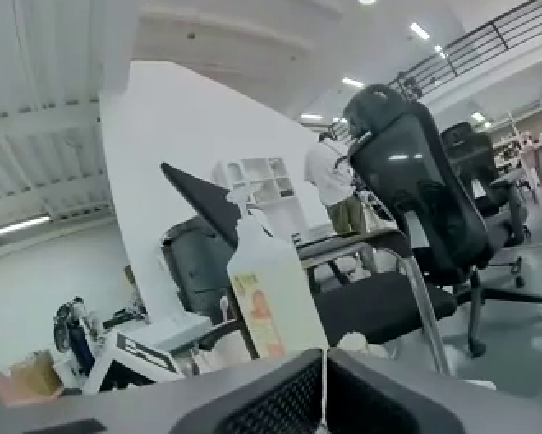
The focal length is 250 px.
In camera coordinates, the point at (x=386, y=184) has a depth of 94 centimetres.
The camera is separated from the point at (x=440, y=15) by 455 centimetres.
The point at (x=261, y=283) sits 29 centimetres from the camera.
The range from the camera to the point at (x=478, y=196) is 167 centimetres.
